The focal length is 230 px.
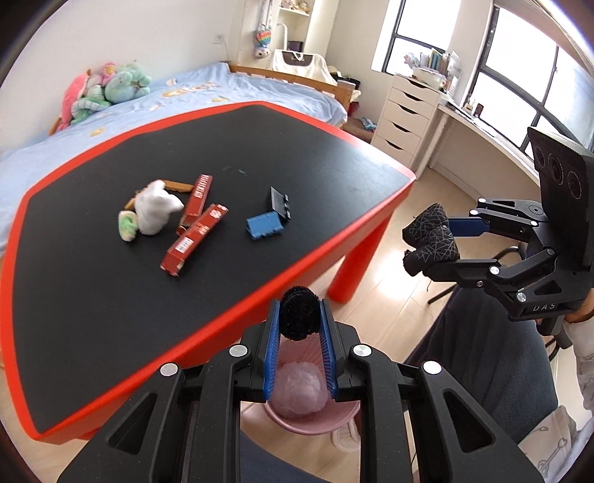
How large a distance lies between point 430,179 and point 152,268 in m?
1.87

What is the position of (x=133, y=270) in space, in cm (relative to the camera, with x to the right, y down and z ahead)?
(-15.5, 1.7, 17.2)

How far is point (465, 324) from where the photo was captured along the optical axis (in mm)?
282

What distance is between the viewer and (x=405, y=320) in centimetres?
71.0

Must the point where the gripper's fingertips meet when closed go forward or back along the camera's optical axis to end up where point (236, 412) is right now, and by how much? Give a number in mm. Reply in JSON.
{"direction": "back", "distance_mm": 75}

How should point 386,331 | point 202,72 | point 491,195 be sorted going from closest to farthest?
point 386,331, point 202,72, point 491,195

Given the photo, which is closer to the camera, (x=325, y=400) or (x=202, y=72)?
(x=325, y=400)

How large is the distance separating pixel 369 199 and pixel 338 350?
0.847ft

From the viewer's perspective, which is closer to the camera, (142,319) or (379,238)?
(142,319)

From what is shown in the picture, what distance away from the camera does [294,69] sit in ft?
4.22

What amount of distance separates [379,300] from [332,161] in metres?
0.56

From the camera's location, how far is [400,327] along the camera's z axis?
0.69 metres

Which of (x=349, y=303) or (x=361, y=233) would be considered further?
(x=349, y=303)

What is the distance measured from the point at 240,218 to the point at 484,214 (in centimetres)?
23.9

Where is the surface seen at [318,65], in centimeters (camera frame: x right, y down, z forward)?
(14.9, -147.4, 135.6)

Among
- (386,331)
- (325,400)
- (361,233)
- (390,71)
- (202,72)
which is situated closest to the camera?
(361,233)

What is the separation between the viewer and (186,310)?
16.1 cm

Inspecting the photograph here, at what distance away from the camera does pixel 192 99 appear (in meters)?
0.75

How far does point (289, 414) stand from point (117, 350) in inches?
18.91

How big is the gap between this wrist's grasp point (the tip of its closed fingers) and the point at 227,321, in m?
0.07

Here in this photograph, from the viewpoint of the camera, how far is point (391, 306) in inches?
29.21

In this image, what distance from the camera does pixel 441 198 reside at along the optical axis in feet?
4.46

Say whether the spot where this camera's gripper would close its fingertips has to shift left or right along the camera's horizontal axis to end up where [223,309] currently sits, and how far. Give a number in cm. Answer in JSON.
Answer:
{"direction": "left", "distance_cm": 5.9}

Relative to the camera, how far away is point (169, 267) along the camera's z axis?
0.17m

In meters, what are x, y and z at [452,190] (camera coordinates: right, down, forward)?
(1.248, -0.501, 1.509)

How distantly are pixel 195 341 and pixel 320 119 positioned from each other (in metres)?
0.92

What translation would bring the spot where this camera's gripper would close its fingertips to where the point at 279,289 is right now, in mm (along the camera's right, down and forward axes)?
(-17, -3, 63)
